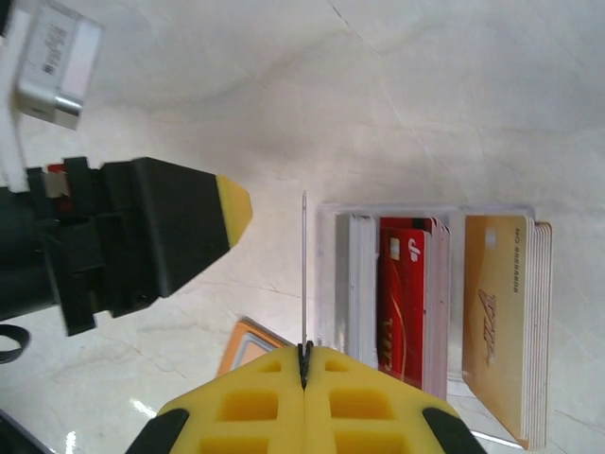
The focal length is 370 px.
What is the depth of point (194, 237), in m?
0.163
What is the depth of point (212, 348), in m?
0.291
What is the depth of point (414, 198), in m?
0.228
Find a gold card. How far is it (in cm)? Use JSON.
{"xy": [496, 253], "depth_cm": 16.0}
